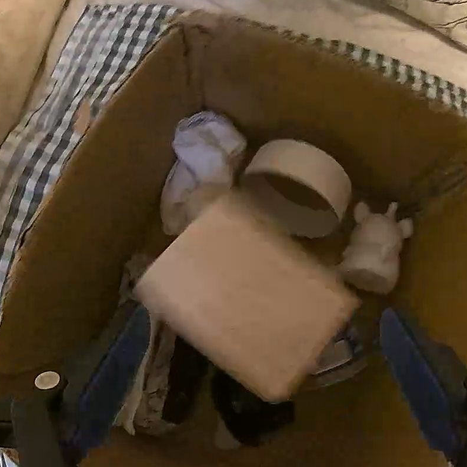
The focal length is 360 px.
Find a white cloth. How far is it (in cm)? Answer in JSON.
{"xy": [202, 168], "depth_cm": 26.3}
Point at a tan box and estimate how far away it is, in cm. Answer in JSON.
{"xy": [246, 300], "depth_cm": 19.9}
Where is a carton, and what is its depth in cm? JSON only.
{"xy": [73, 221], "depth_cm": 17.1}
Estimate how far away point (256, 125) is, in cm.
26.7
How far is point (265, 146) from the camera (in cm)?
25.8
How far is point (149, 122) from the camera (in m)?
0.211
